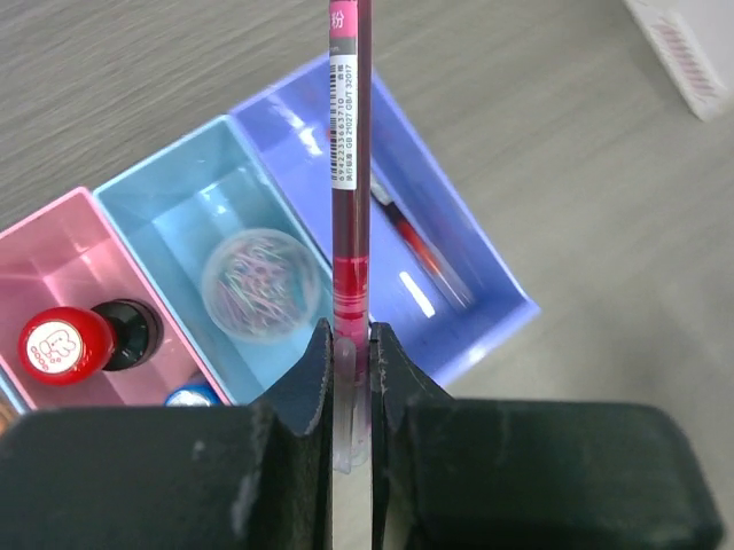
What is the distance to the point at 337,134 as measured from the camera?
4.16 inches

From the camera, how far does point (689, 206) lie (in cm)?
32.5

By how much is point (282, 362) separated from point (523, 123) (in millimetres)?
231

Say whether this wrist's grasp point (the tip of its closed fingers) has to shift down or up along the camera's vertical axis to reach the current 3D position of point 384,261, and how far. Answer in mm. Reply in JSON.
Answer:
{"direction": "up", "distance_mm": 28}

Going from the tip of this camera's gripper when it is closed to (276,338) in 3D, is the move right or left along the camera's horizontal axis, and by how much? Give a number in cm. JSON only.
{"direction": "left", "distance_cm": 4.4}

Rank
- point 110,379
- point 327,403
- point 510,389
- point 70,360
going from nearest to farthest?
1. point 327,403
2. point 70,360
3. point 110,379
4. point 510,389

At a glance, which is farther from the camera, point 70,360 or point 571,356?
point 571,356

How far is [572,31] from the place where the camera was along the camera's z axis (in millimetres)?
322

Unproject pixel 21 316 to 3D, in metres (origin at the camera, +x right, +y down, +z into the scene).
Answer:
(-0.180, 0.020, 0.230)

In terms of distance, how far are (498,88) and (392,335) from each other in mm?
247

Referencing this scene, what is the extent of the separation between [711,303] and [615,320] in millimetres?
77

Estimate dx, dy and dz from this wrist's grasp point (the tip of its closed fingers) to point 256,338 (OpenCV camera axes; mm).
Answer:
(-55, 14, 85)

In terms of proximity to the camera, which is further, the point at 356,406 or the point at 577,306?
the point at 577,306

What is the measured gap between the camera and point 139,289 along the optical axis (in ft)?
0.900

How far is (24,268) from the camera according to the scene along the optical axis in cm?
24.3

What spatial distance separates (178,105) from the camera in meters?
0.287

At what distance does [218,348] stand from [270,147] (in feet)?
0.426

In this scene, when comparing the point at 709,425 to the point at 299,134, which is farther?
the point at 709,425

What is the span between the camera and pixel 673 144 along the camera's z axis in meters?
0.326

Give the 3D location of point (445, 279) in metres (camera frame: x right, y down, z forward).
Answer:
(0.051, 0.001, 0.296)

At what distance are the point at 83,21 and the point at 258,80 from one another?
115 mm

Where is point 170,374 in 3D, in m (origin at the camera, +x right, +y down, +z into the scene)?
(-0.121, 0.059, 0.273)

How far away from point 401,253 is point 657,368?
19.9 centimetres

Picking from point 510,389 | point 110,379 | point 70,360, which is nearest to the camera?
point 70,360

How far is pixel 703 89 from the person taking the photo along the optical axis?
31.3 centimetres

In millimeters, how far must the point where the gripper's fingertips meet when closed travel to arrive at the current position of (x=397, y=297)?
144

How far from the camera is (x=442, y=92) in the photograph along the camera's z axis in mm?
308
